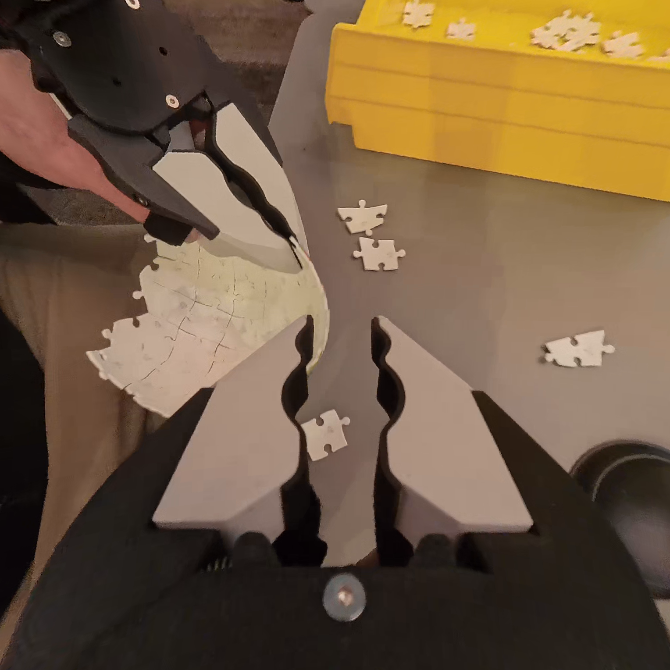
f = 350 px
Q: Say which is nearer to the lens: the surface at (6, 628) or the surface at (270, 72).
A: surface at (6, 628)
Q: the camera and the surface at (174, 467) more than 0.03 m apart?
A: yep
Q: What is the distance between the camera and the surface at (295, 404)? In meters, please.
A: 0.103
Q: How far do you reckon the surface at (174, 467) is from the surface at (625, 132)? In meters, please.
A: 0.312
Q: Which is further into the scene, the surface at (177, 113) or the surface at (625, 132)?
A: surface at (625, 132)
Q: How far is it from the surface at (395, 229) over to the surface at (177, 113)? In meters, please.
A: 0.169
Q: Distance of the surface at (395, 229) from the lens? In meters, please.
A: 0.293
